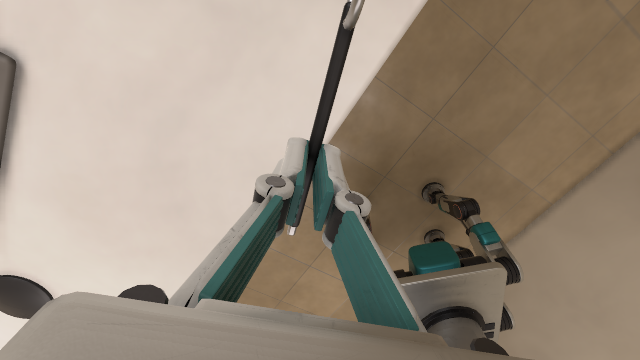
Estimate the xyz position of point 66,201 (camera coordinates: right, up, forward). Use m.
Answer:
(-0.331, -0.028, 0.374)

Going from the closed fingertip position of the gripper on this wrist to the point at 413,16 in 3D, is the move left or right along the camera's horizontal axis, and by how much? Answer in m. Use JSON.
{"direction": "right", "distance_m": 0.100}

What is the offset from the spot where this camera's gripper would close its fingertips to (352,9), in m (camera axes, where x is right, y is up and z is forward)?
(0.020, 0.070, -0.045)

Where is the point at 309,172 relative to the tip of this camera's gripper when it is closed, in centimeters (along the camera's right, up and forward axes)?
(-0.1, -0.1, 1.1)

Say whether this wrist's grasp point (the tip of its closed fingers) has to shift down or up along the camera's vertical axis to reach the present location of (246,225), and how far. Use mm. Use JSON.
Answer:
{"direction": "down", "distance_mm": 22}

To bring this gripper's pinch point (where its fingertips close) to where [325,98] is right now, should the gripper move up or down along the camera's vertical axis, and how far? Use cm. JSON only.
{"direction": "up", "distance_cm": 4.0}

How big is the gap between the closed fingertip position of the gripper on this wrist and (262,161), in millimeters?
196

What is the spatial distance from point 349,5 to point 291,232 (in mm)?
145

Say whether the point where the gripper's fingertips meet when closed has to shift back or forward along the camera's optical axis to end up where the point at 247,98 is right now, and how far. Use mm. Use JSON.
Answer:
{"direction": "forward", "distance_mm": 147}

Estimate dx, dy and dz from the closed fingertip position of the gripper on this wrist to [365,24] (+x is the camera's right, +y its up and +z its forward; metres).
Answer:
(0.052, 0.150, 0.116)

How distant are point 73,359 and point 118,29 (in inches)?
13.53

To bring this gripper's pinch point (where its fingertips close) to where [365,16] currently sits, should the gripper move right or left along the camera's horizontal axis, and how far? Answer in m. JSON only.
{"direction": "right", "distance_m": 0.051}

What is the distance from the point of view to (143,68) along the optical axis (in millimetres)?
302

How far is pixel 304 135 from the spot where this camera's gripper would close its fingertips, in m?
0.176

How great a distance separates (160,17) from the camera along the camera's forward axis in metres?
0.280

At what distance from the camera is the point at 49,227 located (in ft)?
1.288

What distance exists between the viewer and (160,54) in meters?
0.296

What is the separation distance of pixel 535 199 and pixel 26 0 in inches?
64.72

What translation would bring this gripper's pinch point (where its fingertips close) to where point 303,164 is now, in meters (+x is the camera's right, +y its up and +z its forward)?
(-0.003, 0.002, -0.024)

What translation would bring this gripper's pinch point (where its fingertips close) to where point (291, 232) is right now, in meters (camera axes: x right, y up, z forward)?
(-0.015, -0.044, 0.035)
